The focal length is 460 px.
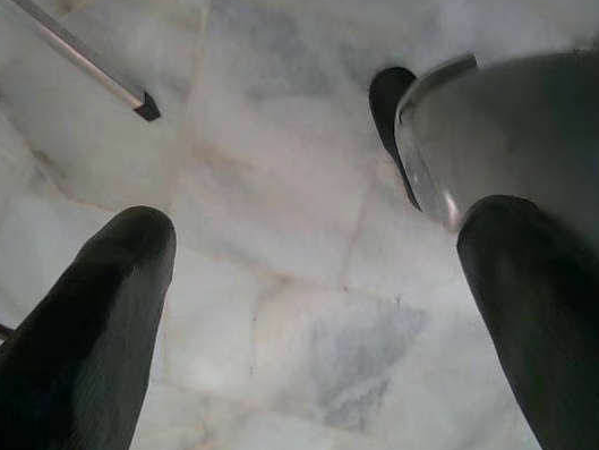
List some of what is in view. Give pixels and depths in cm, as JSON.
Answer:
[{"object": "marble floor", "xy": [264, 167], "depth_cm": 61.4}]

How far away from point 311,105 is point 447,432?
535mm

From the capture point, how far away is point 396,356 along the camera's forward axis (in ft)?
2.225

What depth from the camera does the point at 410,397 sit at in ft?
2.289

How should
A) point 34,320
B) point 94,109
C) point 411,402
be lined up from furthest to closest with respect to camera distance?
point 411,402 → point 94,109 → point 34,320

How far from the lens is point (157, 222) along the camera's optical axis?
0.095 m

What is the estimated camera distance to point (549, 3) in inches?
20.15

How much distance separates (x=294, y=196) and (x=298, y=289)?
14.0 centimetres

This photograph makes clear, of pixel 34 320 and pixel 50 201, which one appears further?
pixel 50 201

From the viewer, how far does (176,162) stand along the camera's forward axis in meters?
0.627

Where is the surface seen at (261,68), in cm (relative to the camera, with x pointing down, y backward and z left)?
(-19.9, -57.2, 4.9)

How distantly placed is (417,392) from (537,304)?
2.231ft

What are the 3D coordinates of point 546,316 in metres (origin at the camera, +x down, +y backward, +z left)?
(0.014, -0.072, -0.038)

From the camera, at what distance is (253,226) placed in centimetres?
64.4

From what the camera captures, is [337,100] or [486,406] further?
[486,406]

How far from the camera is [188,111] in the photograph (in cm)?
60.0

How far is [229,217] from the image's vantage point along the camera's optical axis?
2.113 feet

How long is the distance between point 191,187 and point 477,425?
1.829 feet
